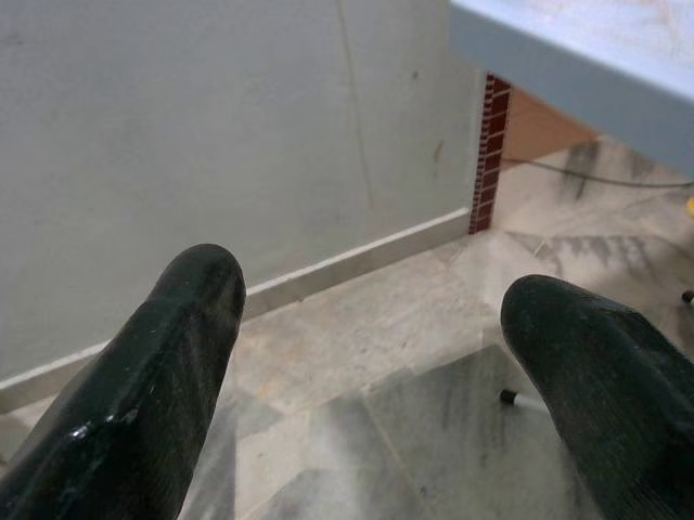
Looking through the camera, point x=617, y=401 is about 0.068 m away.
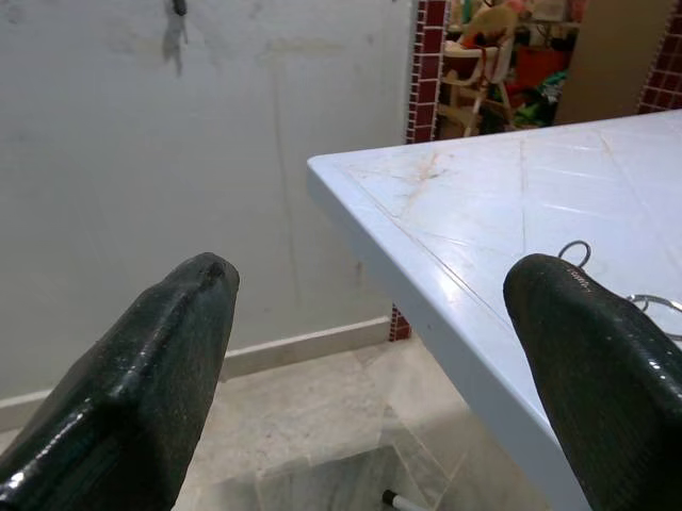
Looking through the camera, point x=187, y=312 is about 0.073 m away.
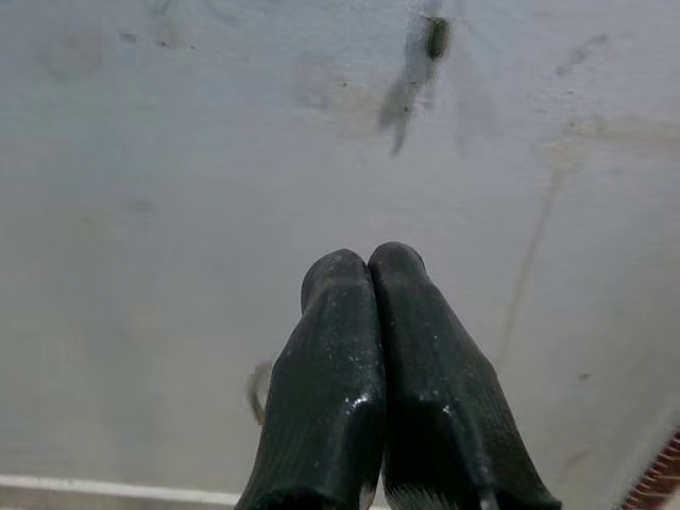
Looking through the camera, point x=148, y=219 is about 0.526 m away.
